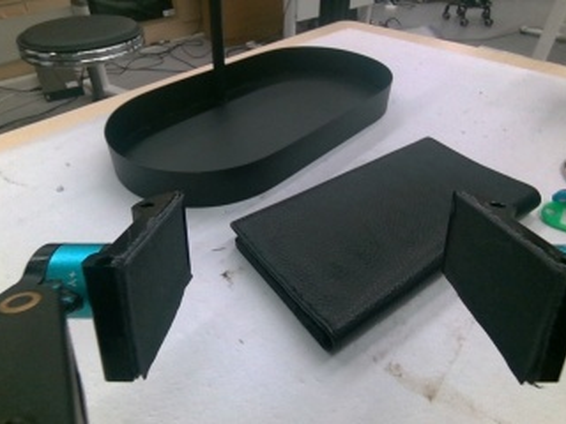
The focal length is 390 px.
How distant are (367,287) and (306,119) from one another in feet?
0.718

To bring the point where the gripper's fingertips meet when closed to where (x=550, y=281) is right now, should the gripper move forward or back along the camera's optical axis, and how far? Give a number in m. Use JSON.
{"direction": "back", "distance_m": 0.043}

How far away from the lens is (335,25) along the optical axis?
65.3 cm

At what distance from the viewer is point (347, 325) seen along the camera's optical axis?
0.587ft

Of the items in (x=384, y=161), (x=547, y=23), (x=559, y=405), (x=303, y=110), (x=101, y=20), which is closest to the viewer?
(x=559, y=405)

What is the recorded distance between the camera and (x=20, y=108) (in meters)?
1.833

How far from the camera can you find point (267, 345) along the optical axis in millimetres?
188

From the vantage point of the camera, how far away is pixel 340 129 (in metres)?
0.323

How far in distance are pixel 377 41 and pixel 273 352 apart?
1.706ft

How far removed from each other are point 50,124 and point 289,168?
0.262m

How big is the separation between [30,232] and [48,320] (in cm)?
22.8

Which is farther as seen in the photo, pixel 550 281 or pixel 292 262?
pixel 292 262

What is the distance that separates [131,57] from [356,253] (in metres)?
2.593

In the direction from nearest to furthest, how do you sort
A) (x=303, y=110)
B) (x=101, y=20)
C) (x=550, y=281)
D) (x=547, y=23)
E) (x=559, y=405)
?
(x=550, y=281) < (x=559, y=405) < (x=303, y=110) < (x=101, y=20) < (x=547, y=23)

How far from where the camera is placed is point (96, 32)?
0.998 meters

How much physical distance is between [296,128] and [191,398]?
25.3 centimetres

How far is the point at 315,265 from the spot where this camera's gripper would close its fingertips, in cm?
9.5

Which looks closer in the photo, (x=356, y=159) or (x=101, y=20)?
(x=356, y=159)

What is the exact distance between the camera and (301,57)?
0.450 metres

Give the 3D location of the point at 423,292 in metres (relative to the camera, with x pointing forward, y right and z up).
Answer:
(0.214, 0.079, -0.045)

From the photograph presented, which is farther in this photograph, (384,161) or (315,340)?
(384,161)

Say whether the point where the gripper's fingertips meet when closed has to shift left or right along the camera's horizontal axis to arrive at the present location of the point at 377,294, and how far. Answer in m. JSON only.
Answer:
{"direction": "right", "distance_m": 0.038}

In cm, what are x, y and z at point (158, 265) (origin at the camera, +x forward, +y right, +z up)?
(8.5, -2.8, -1.2)

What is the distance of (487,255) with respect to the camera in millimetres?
91

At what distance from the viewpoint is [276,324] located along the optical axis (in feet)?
0.648

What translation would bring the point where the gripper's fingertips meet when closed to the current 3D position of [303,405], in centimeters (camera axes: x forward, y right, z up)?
(5.3, -0.1, -7.7)

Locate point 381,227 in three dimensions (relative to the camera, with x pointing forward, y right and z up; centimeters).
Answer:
(22.9, 5.9, -0.9)
